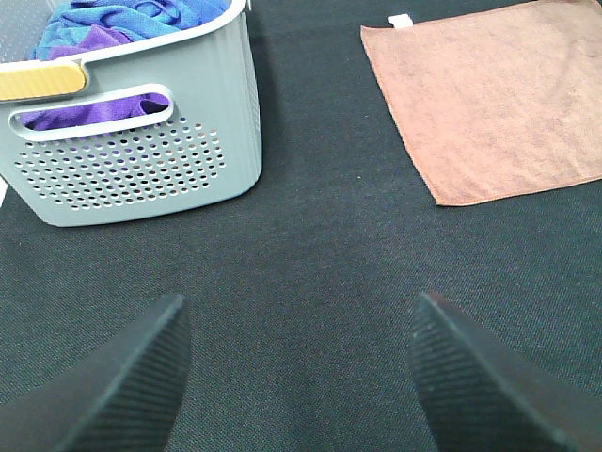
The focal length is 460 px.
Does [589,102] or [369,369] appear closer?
[369,369]

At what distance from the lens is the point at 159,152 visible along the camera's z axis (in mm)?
399

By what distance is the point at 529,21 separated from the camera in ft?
2.122

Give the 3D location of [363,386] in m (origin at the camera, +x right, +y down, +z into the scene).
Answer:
(0.048, 0.136, 0.352)

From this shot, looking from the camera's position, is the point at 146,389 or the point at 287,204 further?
the point at 287,204

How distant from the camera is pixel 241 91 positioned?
15.24 inches

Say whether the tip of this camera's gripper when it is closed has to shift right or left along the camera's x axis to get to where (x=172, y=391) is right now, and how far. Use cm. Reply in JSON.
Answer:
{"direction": "left", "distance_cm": 2.9}

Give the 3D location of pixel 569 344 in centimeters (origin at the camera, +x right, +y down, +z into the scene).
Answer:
(20.9, 10.7, 36.3)

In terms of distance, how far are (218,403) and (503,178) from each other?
13.47 inches

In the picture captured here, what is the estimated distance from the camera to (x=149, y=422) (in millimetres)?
92

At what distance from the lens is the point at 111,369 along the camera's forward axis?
8.1cm

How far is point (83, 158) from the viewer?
0.390m

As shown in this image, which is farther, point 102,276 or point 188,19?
point 188,19

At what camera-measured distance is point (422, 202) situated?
0.460m

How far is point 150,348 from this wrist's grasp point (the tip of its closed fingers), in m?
0.041

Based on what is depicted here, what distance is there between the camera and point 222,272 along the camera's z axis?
424 millimetres

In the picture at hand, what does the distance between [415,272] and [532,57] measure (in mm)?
362

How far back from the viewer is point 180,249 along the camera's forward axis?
44.4cm

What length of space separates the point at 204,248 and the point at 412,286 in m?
0.195

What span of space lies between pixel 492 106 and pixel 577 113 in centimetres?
8.9

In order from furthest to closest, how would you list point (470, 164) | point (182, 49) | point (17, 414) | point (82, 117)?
1. point (470, 164)
2. point (82, 117)
3. point (182, 49)
4. point (17, 414)

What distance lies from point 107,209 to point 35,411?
1.326ft

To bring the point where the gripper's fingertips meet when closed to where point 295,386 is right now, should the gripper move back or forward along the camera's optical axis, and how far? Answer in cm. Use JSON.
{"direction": "forward", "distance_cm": 23.4}

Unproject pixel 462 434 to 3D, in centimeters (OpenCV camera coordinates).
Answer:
(3.2, 4.4, 9.1)

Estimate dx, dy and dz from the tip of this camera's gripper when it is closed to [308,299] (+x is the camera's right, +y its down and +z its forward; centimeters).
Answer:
(0.8, 5.0, 28.0)

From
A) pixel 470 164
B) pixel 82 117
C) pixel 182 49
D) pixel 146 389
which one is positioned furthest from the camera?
pixel 470 164

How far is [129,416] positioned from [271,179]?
41.6cm
